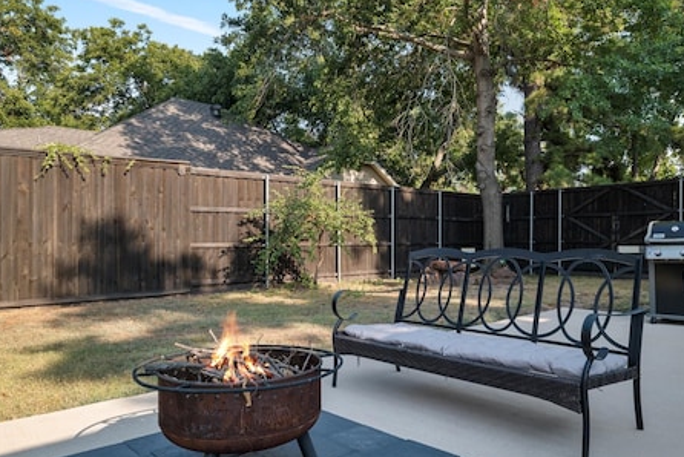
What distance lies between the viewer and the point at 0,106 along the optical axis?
25.7m

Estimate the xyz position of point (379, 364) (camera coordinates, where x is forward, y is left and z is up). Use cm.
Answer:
(452, -33, -116)

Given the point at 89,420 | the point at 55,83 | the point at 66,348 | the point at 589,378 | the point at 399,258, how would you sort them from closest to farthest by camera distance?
1. the point at 589,378
2. the point at 89,420
3. the point at 66,348
4. the point at 399,258
5. the point at 55,83

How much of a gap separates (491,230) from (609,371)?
390 inches

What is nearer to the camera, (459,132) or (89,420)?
(89,420)

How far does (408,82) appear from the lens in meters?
13.7

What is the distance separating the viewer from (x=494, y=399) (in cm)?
346

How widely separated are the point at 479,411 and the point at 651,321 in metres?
4.37

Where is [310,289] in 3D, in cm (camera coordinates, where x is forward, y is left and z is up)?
(1003, 56, -113)

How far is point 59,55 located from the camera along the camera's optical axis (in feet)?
94.5

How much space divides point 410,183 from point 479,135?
894cm

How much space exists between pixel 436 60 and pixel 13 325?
33.7 ft

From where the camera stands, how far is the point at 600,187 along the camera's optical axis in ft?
40.3

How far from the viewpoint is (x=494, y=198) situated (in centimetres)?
1222

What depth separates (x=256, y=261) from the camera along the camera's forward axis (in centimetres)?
989

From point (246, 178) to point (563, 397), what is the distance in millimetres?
8313

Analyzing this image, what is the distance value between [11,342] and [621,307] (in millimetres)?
7355

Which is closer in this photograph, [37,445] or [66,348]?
[37,445]

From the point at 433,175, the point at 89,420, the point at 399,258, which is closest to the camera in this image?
the point at 89,420

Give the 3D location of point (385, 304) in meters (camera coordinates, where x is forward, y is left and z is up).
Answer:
(7.89, -0.66, -1.13)

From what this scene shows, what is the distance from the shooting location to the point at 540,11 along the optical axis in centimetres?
1158

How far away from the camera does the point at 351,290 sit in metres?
9.58

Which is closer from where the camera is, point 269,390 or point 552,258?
point 269,390
